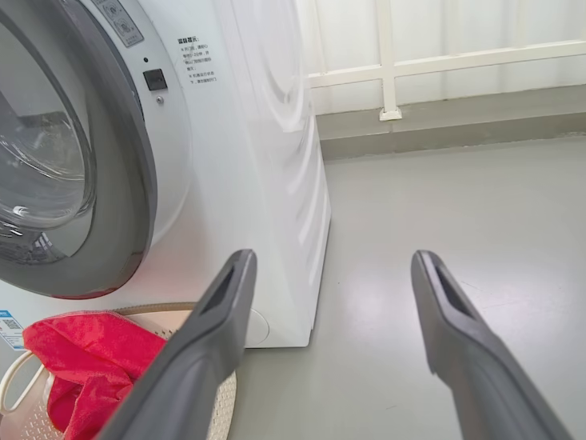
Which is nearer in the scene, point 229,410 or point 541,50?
point 229,410

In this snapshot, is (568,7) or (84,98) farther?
(568,7)

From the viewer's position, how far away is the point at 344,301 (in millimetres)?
752

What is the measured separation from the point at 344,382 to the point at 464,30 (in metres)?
1.087

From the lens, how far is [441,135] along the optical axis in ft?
3.890

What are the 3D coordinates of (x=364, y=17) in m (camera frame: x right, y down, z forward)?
(0.215, -0.623, 1.162)

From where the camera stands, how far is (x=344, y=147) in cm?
123.7

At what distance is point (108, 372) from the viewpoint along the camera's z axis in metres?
0.571

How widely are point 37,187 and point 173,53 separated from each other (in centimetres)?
34.3

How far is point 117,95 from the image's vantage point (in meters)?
0.407

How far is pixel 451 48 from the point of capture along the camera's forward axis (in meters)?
1.169

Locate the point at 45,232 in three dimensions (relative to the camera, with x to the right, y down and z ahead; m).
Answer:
(-0.336, 0.016, 0.553)

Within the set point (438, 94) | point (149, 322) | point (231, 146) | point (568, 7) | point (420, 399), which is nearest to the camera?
point (231, 146)

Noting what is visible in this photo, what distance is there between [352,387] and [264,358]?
158mm

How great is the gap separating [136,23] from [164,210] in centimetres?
23.4

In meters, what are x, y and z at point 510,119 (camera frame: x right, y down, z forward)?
(0.645, -0.298, 1.117)

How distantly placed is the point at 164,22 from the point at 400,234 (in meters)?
0.653

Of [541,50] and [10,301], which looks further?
[541,50]

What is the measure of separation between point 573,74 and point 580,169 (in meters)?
0.489

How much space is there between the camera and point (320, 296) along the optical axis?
775 mm

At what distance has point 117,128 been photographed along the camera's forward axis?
418mm

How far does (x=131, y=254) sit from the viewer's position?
0.517 meters

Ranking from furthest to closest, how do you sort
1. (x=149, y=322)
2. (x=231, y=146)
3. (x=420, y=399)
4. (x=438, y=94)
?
(x=438, y=94) > (x=149, y=322) > (x=420, y=399) > (x=231, y=146)
